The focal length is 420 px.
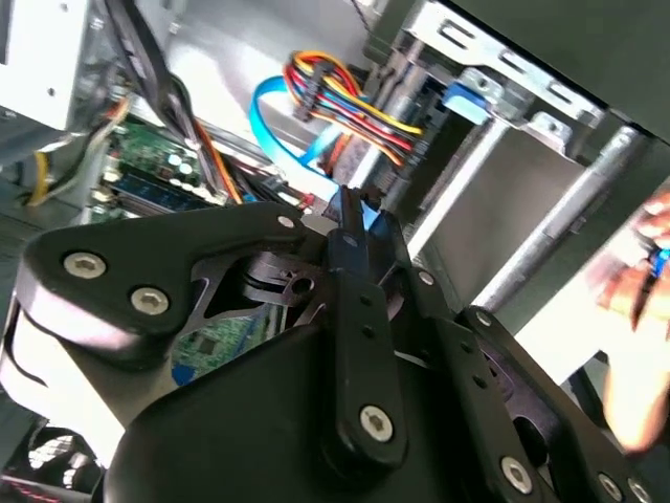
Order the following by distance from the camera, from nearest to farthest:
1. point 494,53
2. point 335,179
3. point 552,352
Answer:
point 494,53 → point 335,179 → point 552,352

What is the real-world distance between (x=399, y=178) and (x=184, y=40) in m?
0.205

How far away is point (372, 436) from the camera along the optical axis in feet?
0.202

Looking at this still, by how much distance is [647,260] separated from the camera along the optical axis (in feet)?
1.195

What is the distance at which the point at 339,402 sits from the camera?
6.5 cm

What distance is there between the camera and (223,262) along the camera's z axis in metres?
0.095

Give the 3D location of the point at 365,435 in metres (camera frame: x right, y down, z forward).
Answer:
(0.005, 0.028, 0.061)

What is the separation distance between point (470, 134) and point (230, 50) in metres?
0.199

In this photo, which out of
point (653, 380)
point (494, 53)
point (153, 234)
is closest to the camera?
point (153, 234)

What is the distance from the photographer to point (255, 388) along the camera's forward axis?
70 millimetres

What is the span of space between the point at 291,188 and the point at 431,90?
139 mm

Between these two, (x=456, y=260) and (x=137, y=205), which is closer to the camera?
(x=456, y=260)

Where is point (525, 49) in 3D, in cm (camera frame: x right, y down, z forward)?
(6.5, -6.7, 13.9)

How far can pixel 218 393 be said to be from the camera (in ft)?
0.216

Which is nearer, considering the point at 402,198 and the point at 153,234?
the point at 153,234

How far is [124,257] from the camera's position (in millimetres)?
75

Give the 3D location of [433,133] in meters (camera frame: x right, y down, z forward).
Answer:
(0.040, -0.046, 0.166)

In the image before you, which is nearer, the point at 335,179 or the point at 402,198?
the point at 402,198

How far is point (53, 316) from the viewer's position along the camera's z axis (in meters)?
0.065

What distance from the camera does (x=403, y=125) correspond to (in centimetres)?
16.5

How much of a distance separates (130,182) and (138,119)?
0.047 metres

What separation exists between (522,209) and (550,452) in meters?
0.162
